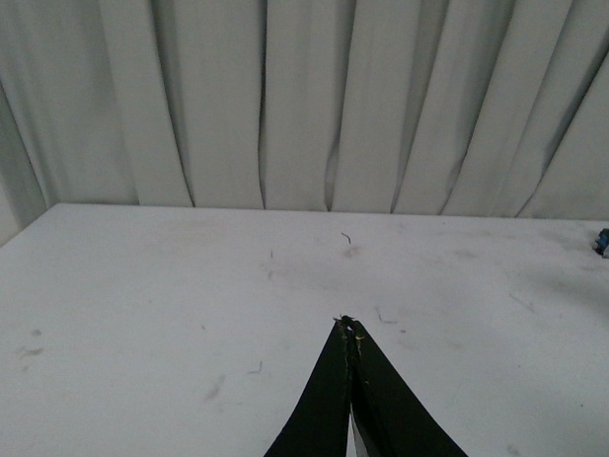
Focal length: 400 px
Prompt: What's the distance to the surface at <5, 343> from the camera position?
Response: 0.420 metres.

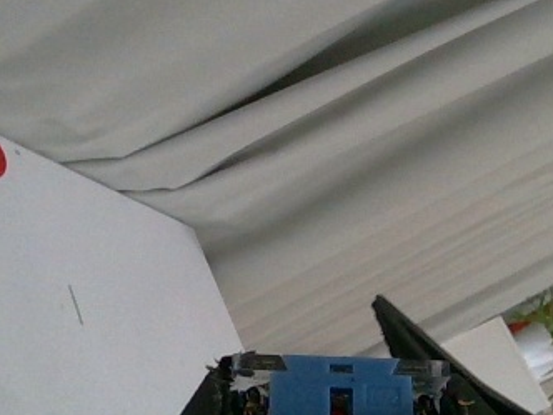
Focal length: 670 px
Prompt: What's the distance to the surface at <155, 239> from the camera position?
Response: 0.805 metres.

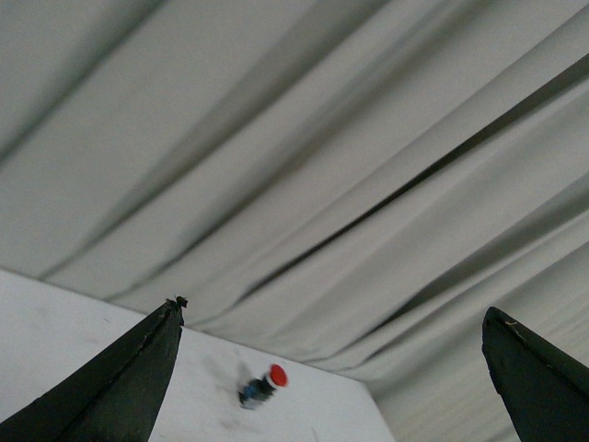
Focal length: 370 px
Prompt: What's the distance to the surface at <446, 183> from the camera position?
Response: 0.511 metres.

